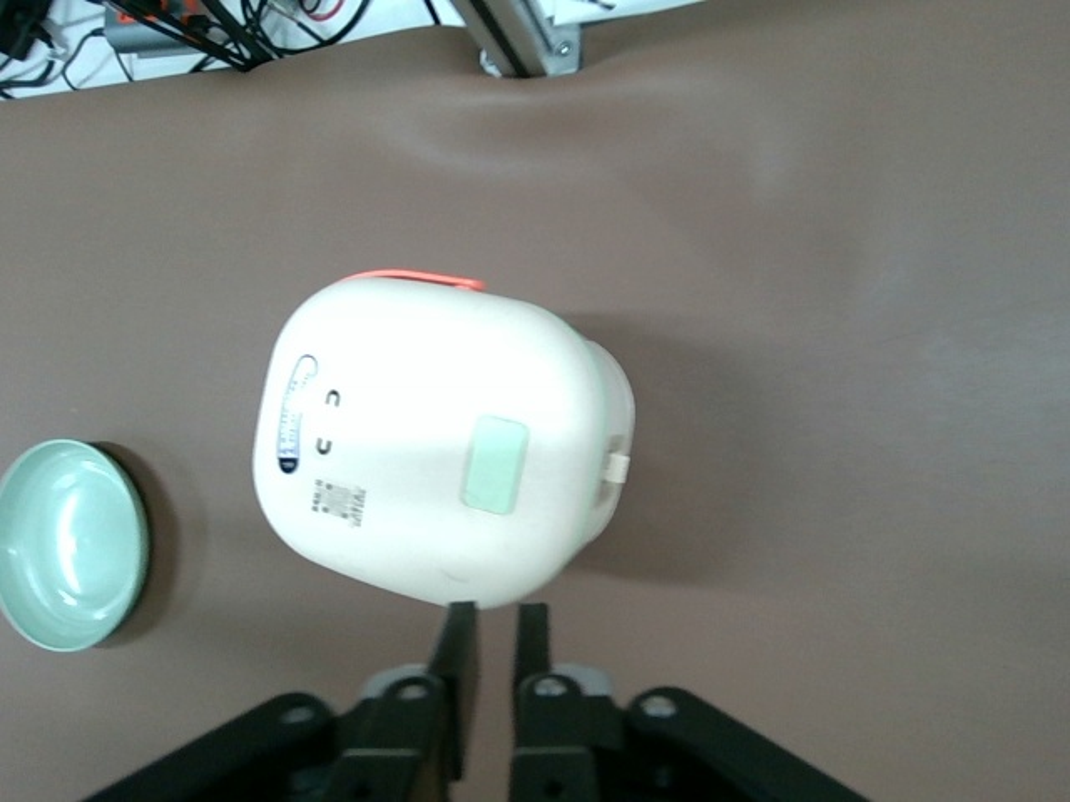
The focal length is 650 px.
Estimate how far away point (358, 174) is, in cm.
55.5
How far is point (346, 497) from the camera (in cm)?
33.4
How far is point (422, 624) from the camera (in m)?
0.522
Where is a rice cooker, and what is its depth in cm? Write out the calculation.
Pixel: (443, 443)
Edges: (390, 590), (489, 294)
Apparent span = sqrt((489 - 390)^2 + (590 - 294)^2) = 312 px
Actual span: about 16.6 cm
Distance from the camera = focal length * actual span / apparent span = 650 * 16.6 / 312 = 34.6 cm
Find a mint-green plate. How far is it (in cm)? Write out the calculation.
Pixel: (72, 513)
Edges: (74, 441), (74, 650)
Apparent span = 650 - 441 = 209 px
Actual span: about 19.7 cm
Distance from the camera = focal length * actual span / apparent span = 650 * 19.7 / 209 = 61.3 cm
